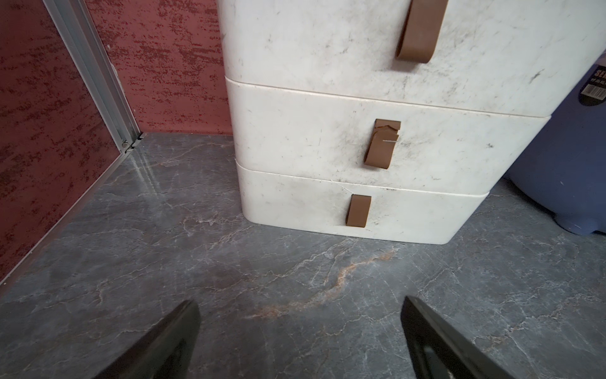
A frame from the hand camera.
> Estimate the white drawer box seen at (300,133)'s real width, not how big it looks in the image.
7.5 cm
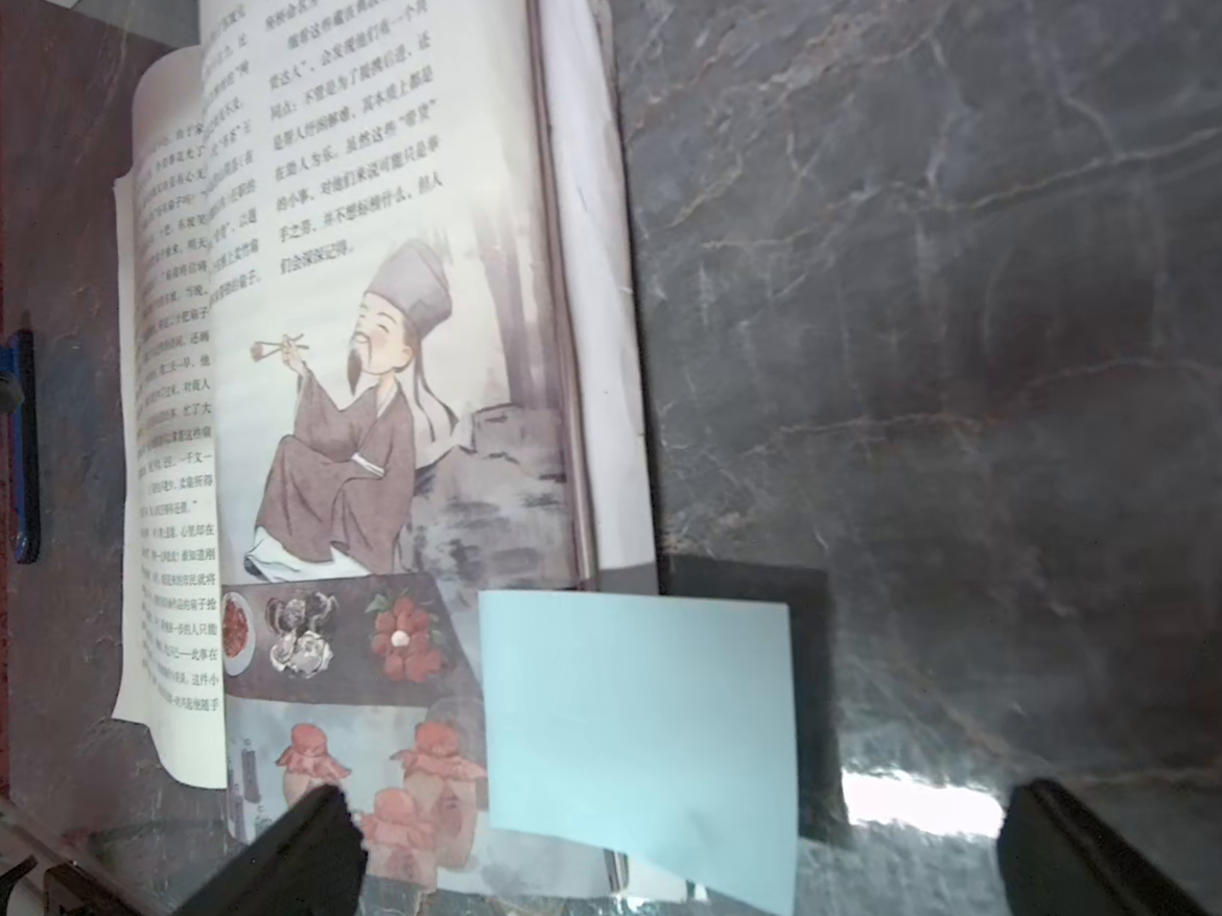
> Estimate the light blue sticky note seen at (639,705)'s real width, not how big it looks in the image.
5.4 cm
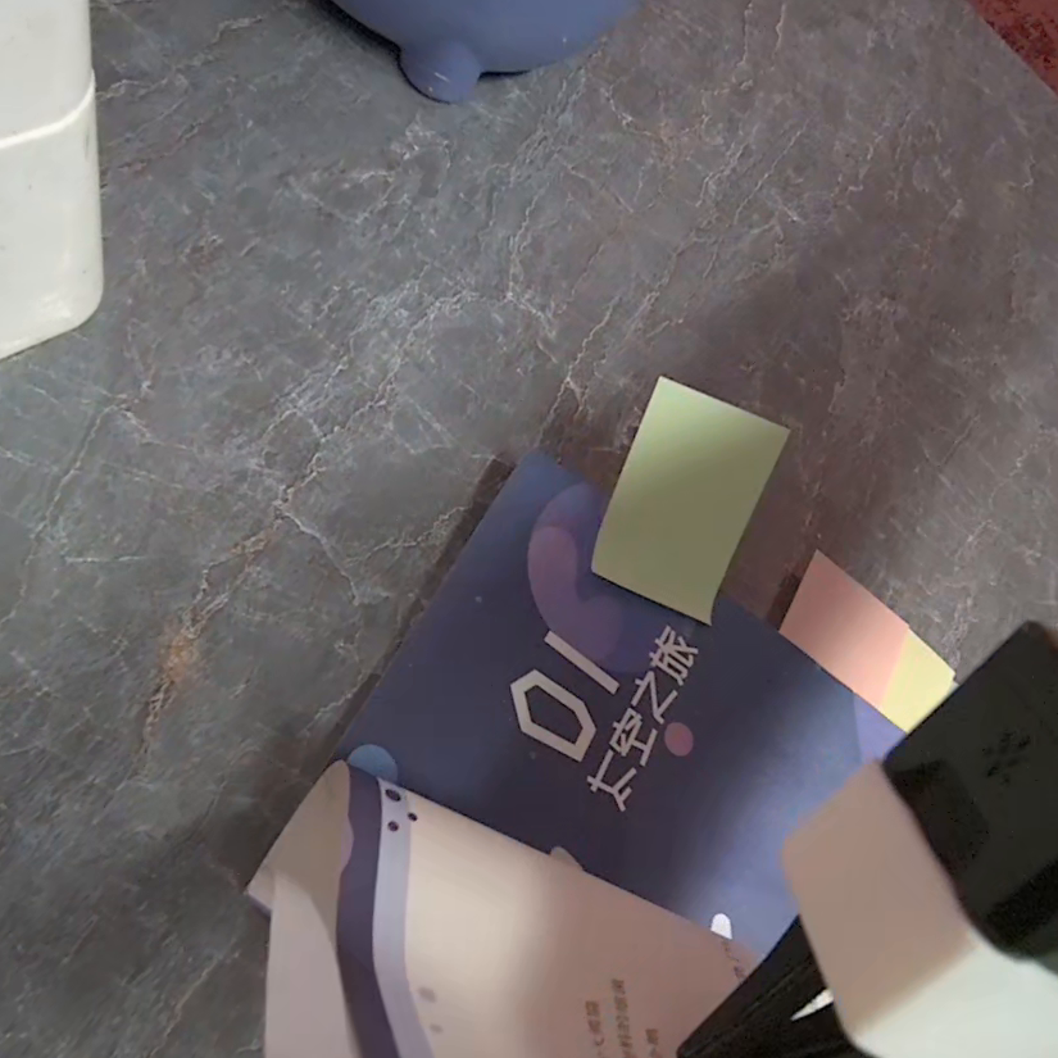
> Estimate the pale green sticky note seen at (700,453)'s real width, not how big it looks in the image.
5.9 cm
